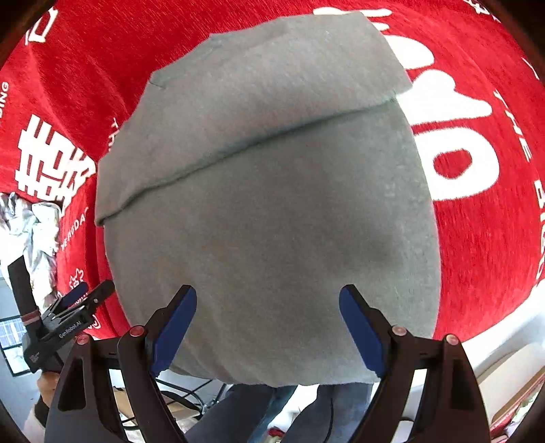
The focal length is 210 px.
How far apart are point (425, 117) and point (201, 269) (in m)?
0.252

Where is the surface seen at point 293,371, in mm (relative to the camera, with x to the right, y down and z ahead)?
(25, 131, 161)

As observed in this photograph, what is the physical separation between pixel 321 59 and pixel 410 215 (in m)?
0.166

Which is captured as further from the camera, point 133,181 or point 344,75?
point 133,181

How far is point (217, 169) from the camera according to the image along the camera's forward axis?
0.611 feet

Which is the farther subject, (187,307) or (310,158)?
(310,158)

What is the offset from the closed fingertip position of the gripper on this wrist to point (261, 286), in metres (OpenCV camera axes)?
(-0.006, 0.011, 0.040)

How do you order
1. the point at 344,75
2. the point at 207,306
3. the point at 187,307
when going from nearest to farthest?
the point at 187,307 < the point at 344,75 < the point at 207,306

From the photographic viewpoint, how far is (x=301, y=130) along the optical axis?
158 millimetres

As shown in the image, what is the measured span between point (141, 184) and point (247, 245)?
164mm

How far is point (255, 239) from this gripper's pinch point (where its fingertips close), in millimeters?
52

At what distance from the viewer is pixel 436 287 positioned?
118 millimetres

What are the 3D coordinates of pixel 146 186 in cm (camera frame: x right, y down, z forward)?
(-14.6, -5.2, 21.8)

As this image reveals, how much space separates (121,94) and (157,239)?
1.001 ft

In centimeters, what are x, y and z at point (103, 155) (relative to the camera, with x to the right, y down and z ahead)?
(-40.2, -18.2, 36.9)

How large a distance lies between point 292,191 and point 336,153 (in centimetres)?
4.6

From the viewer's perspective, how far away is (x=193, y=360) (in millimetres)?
213

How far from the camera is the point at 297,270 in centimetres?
15.8

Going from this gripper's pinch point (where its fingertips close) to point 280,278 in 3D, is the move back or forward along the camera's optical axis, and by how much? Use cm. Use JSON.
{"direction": "forward", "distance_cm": 3.4}

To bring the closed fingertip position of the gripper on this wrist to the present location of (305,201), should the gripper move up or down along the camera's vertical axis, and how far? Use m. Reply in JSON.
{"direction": "up", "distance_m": 0.058}

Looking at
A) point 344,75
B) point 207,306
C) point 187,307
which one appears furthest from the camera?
point 207,306

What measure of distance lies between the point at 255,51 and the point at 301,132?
13.5 cm

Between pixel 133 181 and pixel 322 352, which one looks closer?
pixel 322 352

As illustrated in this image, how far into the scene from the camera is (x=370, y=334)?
7.3cm

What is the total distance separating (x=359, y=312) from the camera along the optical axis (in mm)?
87

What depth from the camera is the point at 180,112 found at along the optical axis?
21.1cm

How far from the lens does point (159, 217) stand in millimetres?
212
